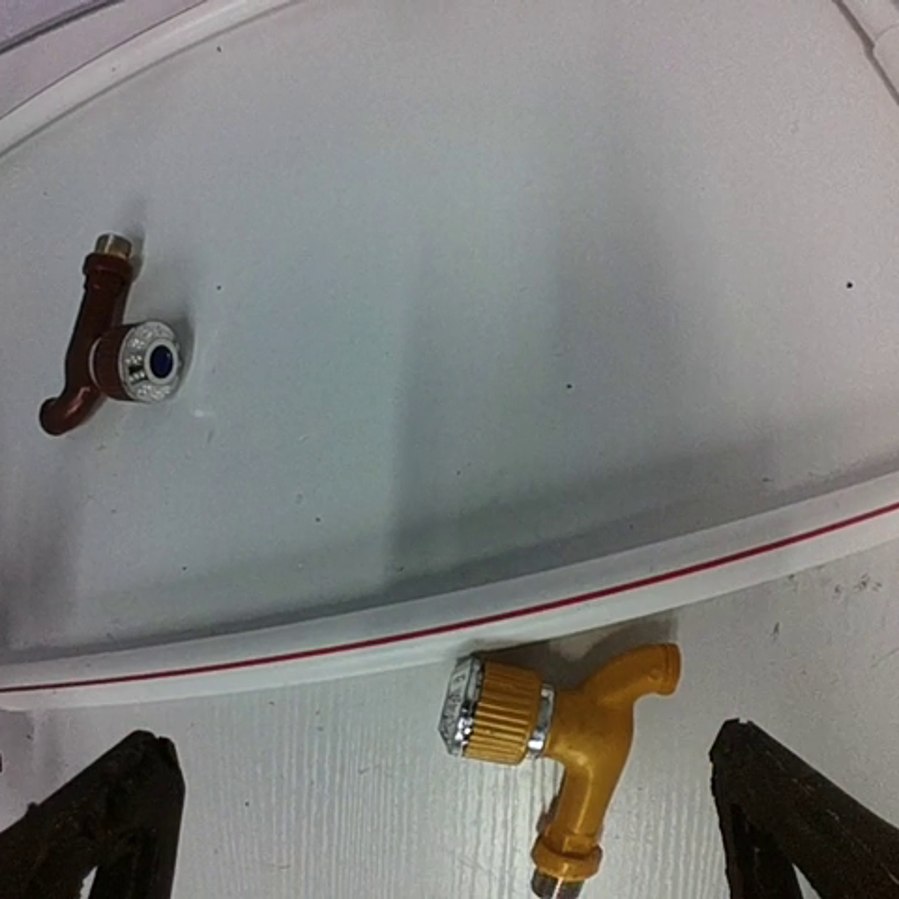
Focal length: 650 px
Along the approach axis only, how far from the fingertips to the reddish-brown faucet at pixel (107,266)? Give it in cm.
25.1 cm
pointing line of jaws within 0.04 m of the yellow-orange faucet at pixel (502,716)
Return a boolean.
False
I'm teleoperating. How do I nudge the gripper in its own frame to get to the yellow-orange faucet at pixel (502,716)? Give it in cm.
1.9 cm right; 8.7 cm down; 8.5 cm forward
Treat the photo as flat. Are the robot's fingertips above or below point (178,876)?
Above
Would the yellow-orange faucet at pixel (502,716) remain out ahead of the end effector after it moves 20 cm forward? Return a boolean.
False
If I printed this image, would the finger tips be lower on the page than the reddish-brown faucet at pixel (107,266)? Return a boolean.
True
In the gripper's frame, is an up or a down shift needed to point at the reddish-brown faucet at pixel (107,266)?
Up
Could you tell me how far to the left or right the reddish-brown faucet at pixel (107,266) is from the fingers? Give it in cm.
17.8 cm left
